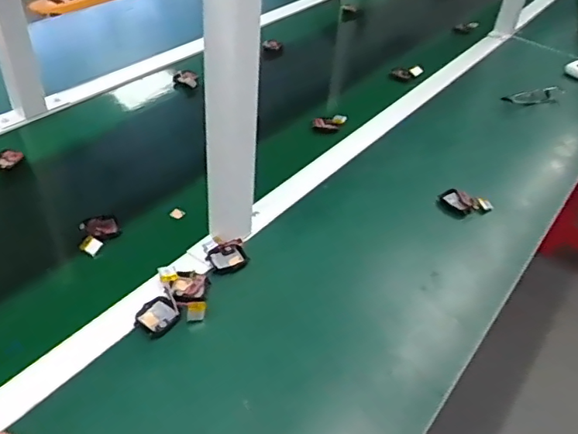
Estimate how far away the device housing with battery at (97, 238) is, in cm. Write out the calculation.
Edge pixels: (79, 230), (120, 230)
Actual span ≈ 5.2 cm
Apparent span = 120 − 79 = 41 px
Focal length ≈ 530 px
Depth = focal length × actual span / apparent span = 530 × 5.2 / 41 = 67.2 cm
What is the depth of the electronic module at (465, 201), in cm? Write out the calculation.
Edge pixels: (439, 195), (488, 212)
Actual span ≈ 7.5 cm
Apparent span = √((488 − 439)² + (212 − 195)²) = 52 px
Depth = focal length × actual span / apparent span = 530 × 7.5 / 52 = 76.4 cm
